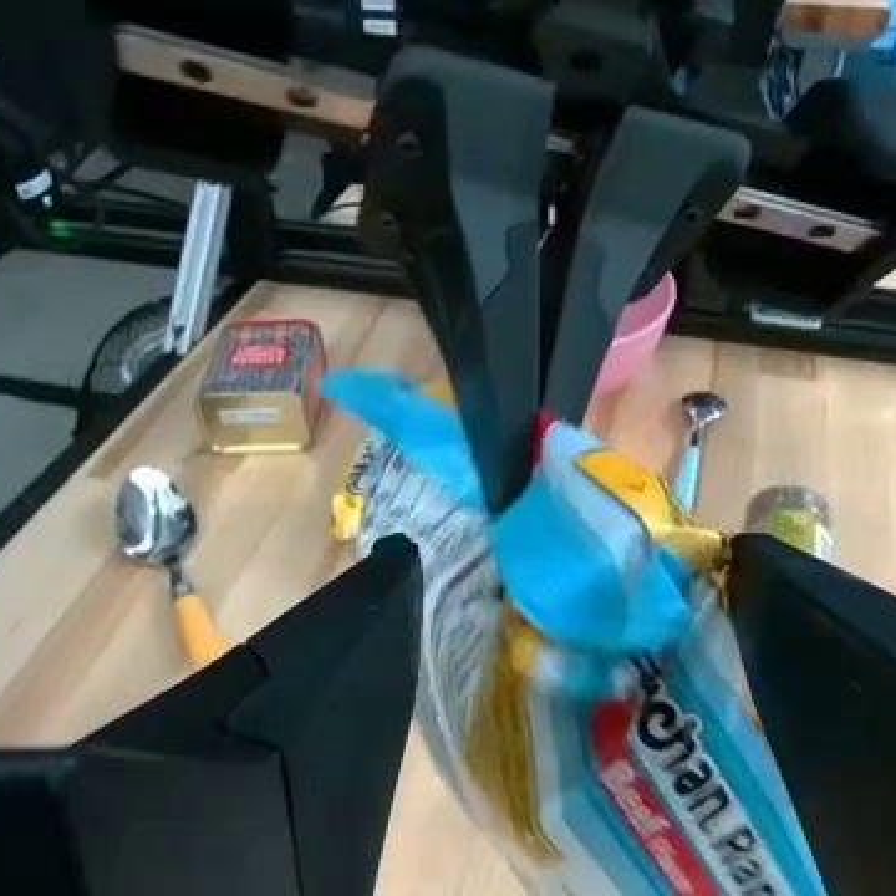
If the camera rolled a full turn around its lens axis, which side of the image would the snack bag at (598, 745) be on, right or left?
A) left B) right
B
If this picture were projected onto a translucent screen, which side would the snack bag at (598, 745) be on for someone watching from behind it: right or left?
A) right B) left
B
